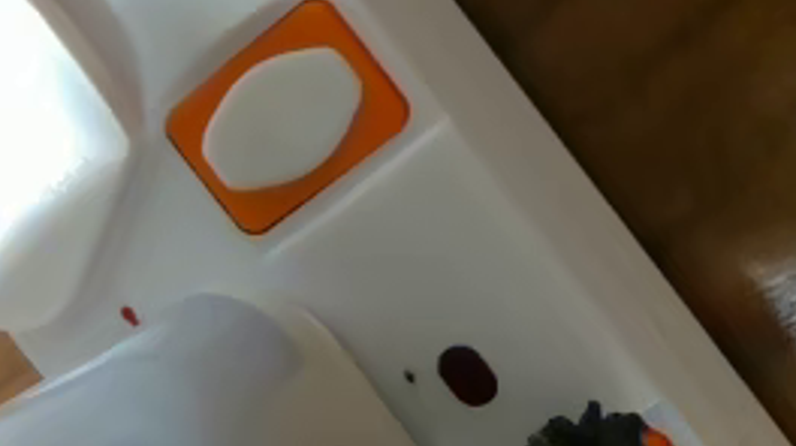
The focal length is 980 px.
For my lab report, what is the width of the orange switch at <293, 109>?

Best guess: 2.1 cm.

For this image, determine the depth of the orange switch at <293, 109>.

That's 9.5 cm.

